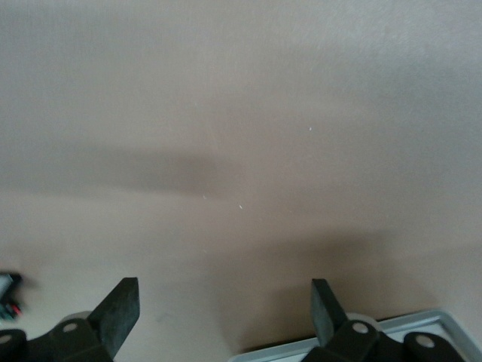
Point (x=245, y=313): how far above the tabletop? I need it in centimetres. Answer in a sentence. Its height is 0.0 cm.
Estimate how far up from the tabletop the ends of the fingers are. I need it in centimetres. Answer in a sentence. The tips are 12.0 cm up.
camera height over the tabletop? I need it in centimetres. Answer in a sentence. It's 23.6 cm up.
